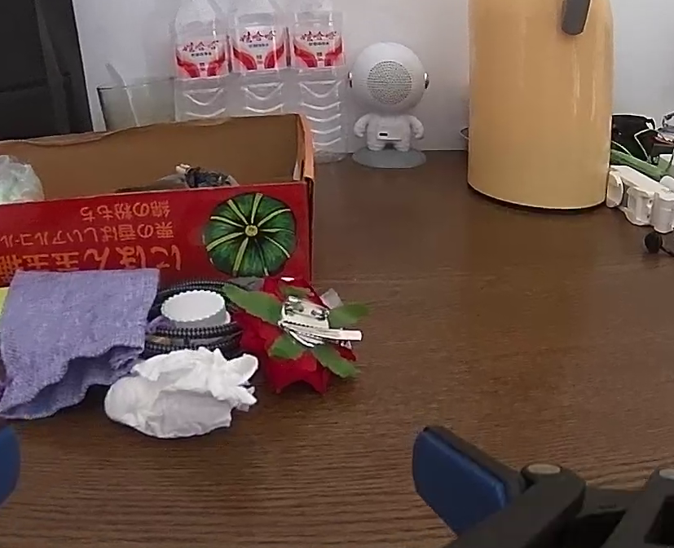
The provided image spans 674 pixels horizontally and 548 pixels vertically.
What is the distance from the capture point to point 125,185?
56.9 centimetres

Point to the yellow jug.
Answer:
[535, 90]

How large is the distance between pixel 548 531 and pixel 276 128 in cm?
52.3

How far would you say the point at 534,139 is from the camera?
19.48 inches

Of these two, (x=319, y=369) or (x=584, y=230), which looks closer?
(x=319, y=369)

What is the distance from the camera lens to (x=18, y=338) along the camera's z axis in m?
0.287

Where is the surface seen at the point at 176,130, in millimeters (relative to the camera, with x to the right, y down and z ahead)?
(-150, -138, 553)

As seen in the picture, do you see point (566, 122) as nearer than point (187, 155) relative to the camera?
Yes

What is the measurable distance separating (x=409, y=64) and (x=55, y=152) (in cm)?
37.4

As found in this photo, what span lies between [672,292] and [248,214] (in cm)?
29.7

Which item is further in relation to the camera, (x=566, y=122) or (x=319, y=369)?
(x=566, y=122)

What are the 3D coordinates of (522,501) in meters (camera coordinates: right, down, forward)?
(0.028, 0.032, 0.081)

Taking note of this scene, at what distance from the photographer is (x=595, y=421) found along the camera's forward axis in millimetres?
266

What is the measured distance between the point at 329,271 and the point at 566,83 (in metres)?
0.262

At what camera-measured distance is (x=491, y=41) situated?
49.3cm

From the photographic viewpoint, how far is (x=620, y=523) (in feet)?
0.237

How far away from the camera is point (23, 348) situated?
278 mm

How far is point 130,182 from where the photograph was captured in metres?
0.568
